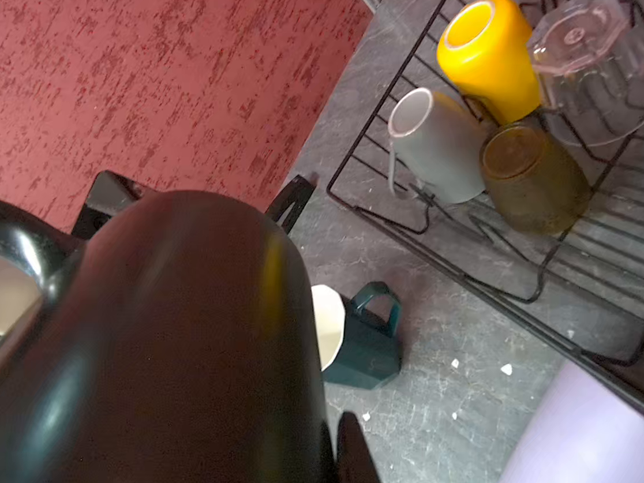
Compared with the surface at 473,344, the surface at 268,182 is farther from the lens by 42 cm.
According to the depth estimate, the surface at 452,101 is 37 cm from the camera.
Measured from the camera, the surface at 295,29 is 74 cm away.
